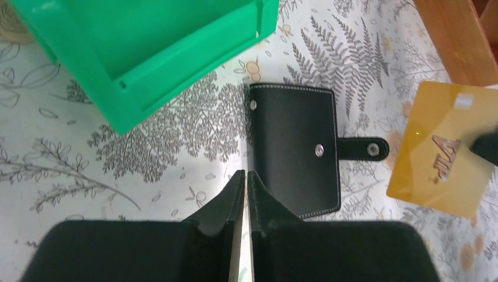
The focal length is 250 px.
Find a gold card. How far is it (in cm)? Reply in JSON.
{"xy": [441, 174], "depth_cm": 16.9}
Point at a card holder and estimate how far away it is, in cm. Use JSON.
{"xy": [299, 149], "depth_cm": 19.4}
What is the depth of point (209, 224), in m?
0.074
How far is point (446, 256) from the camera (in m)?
0.328
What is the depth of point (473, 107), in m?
0.155
